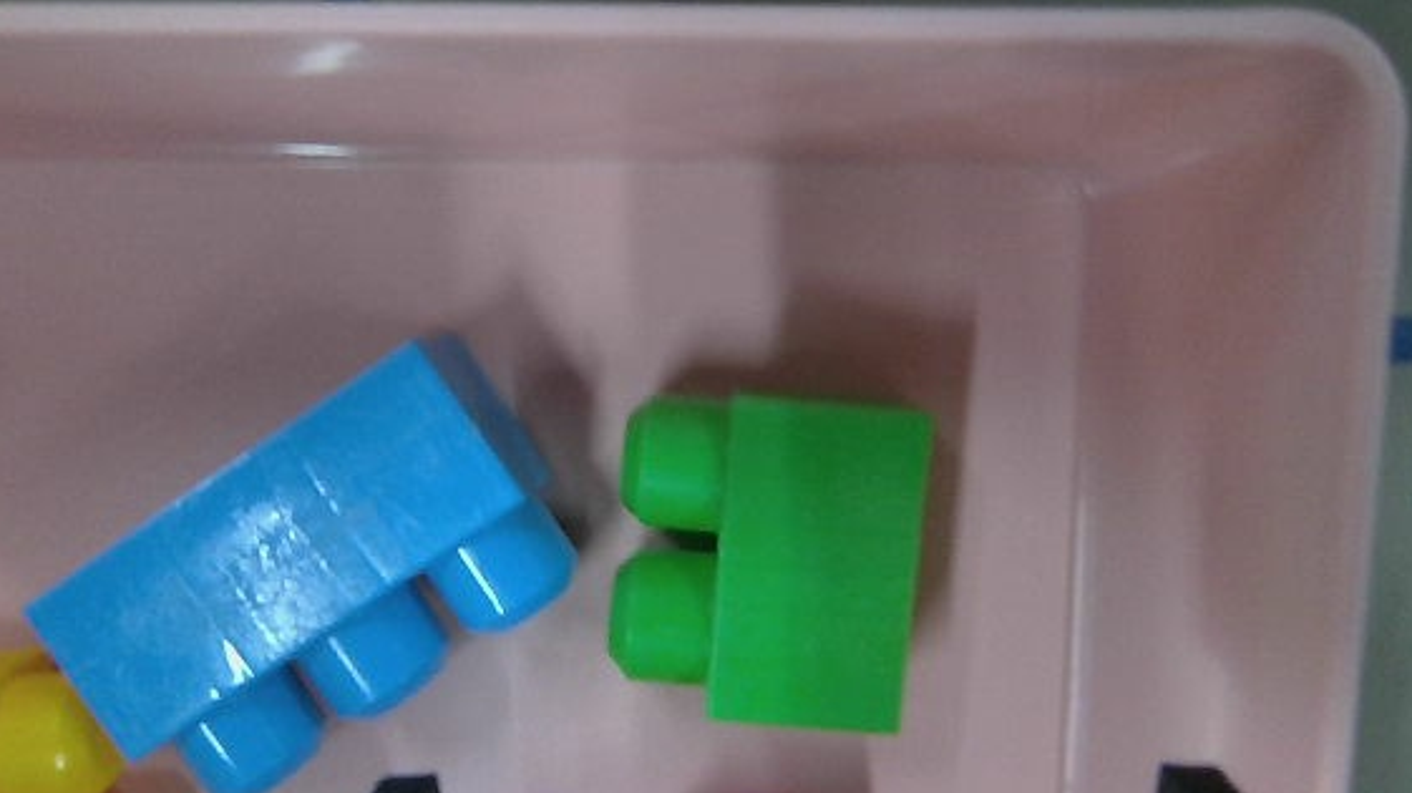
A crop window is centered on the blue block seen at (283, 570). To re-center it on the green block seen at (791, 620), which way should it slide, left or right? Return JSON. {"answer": "right"}
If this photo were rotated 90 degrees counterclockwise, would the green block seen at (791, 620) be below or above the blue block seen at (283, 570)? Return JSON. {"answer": "above"}
